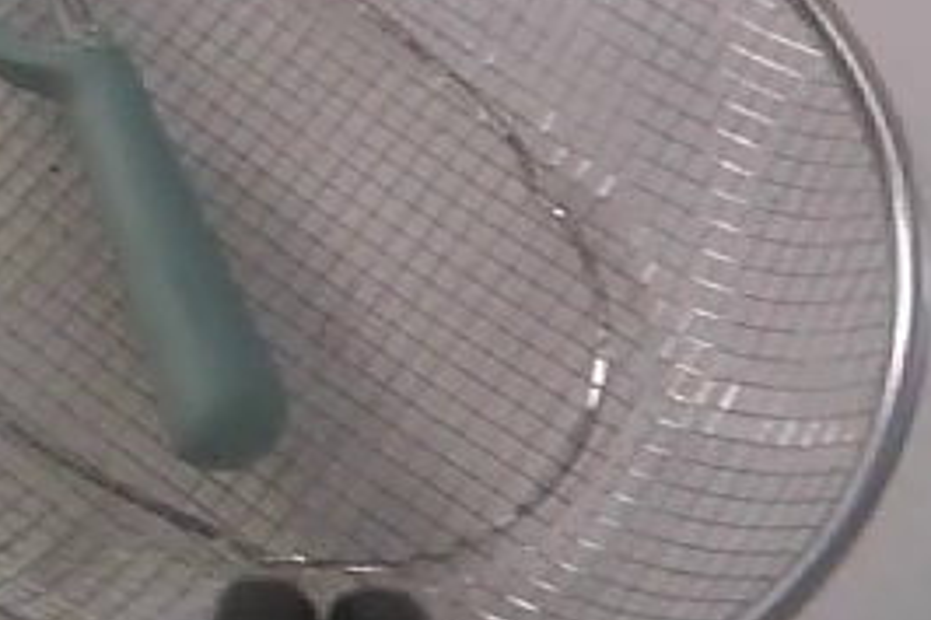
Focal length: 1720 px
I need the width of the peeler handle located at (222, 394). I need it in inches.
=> approx. 0.8 in
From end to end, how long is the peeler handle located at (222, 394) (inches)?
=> approx. 3.9 in
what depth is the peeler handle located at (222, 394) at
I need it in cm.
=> approx. 35.6 cm
